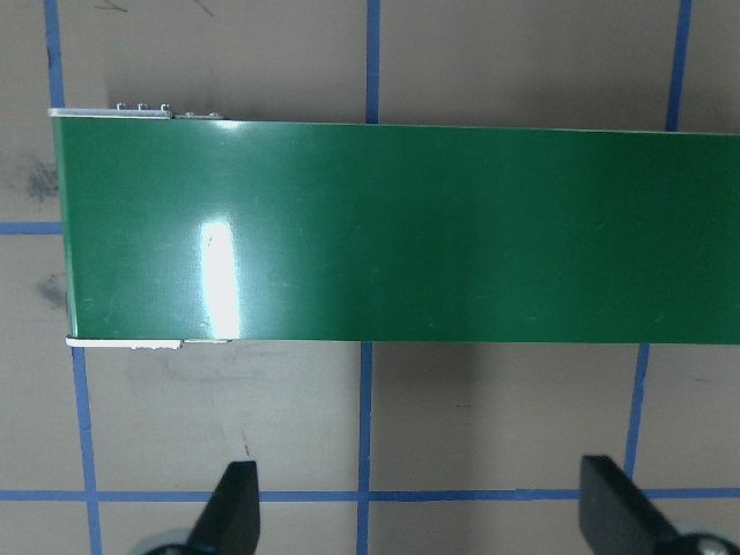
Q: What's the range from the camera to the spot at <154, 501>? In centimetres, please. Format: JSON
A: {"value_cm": 47.6}
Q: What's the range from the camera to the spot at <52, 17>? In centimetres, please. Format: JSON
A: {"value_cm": 40.2}
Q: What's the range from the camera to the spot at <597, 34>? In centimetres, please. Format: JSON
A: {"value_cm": 41.7}
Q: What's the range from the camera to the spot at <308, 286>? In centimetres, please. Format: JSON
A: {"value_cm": 37.8}
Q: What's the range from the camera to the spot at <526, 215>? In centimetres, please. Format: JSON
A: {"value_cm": 37.5}
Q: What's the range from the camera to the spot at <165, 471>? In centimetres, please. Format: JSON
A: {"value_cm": 47.1}
